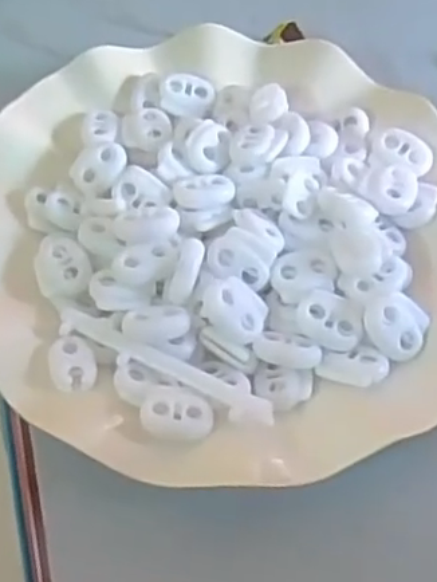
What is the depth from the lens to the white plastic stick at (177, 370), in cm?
23.7
